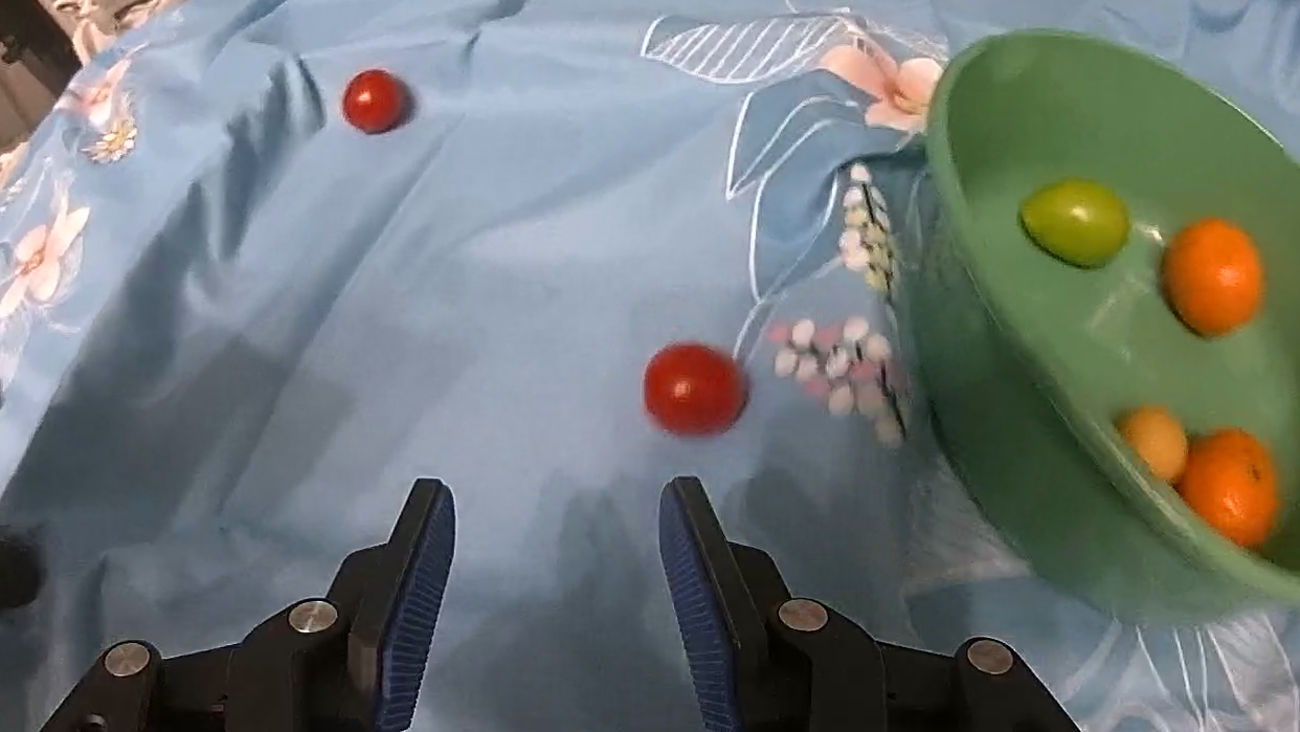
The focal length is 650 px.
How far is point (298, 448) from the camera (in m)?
0.202
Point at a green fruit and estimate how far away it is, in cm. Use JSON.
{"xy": [1072, 218], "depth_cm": 17.9}
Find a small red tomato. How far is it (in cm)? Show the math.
Location: (694, 387)
Edges: (644, 389), (745, 389)
Apparent size = 745 − 644 = 101 px
Real size ≈ 2.9 cm
Depth = focal length × real size / apparent size = 650 × 2.9 / 101 = 18.7 cm
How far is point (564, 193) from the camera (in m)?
0.253
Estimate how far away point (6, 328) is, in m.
0.270
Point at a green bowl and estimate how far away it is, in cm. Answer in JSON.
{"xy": [1036, 350], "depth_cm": 9.6}
